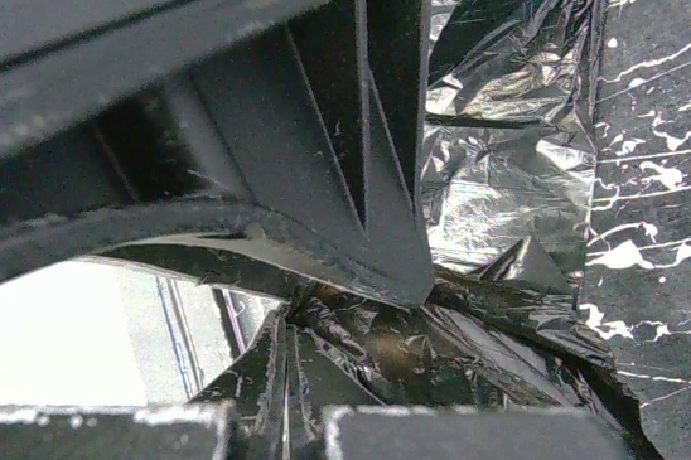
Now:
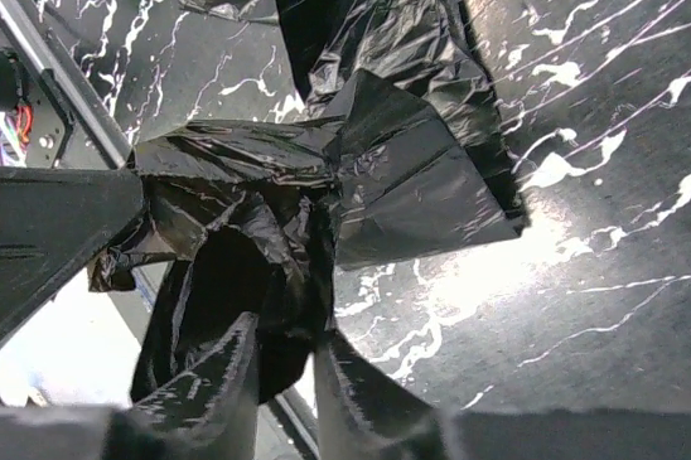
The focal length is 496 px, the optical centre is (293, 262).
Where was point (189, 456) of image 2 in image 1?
on the gripper
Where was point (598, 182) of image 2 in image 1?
[661, 279]
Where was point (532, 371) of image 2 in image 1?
hidden
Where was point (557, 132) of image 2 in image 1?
[641, 225]
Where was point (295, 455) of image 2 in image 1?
hidden
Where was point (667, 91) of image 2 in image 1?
out of view
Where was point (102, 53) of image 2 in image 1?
out of view
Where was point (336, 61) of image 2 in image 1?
[455, 88]
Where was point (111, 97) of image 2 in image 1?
hidden
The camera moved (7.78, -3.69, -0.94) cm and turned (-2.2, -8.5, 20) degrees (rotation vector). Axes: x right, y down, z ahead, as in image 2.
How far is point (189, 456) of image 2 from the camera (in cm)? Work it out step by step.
Match in image 1: it moves with the camera, so can't triangulate
Depth ≈ 4.5 cm
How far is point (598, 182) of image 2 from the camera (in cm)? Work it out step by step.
Match in image 1: (661, 279)
Lens distortion: small
Without the rotation = (661, 279) rotated by (2.2, 8.5, -20) degrees = (768, 103)
Disparity in x = 768 − 598 = 170 px
Pixels from centre = 768 − 293 = 475 px
Depth = (focal length × move right − pixels from centre × move ahead) ÷ disparity = (496 × 7.78 − 475 × (-0.94)) ÷ 170 = (3858.88 − (-446.5)) ÷ 170 = 4305.38 ÷ 170 = 25.3 cm
